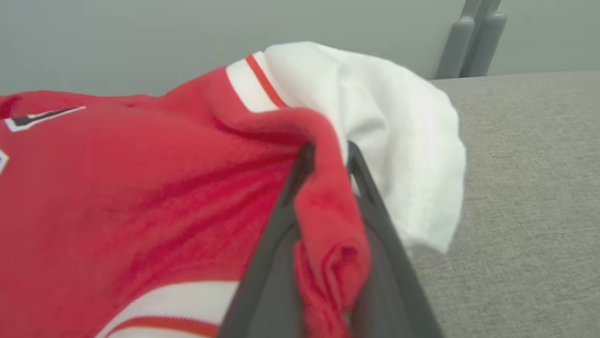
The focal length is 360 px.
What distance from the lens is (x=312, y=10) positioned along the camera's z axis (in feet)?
1.615

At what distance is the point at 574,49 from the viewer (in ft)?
2.083

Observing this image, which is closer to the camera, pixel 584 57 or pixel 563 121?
pixel 563 121

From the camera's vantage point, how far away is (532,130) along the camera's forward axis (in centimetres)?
23.5

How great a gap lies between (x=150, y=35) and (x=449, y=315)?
1.615 ft

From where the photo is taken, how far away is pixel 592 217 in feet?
0.626

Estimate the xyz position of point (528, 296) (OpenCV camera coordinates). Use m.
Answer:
(0.108, 0.061, 0.167)

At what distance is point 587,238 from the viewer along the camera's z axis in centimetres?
18.3

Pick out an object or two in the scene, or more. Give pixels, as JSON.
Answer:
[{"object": "garment", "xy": [106, 196]}, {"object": "red cloth", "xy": [329, 225]}]

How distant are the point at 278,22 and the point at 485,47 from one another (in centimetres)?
36.0

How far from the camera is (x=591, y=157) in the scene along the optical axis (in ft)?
0.713

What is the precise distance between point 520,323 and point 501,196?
0.228ft

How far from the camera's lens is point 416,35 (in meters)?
0.555

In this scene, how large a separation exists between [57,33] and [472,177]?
1.724 ft

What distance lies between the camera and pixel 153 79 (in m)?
0.545

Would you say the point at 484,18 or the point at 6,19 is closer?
the point at 6,19

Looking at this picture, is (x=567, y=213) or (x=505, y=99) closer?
(x=567, y=213)

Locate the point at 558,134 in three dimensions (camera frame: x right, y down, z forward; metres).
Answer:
(0.177, -0.023, 0.231)
